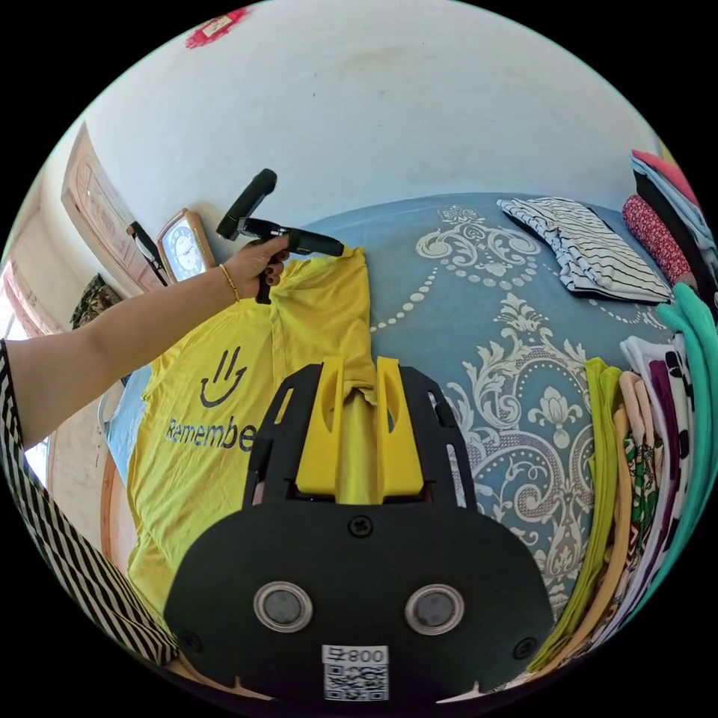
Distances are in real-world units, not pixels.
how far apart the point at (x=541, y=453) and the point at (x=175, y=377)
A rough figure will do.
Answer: 74 centimeters
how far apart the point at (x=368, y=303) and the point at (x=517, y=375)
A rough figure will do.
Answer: 23 centimeters
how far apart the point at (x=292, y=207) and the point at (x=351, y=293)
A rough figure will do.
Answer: 58 centimeters
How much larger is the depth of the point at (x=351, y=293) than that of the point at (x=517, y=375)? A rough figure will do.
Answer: 15 centimeters
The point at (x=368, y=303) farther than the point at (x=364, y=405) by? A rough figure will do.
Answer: 9 centimeters
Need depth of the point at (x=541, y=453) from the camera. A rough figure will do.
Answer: 15 centimeters
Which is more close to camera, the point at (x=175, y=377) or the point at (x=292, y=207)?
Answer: The point at (x=175, y=377)
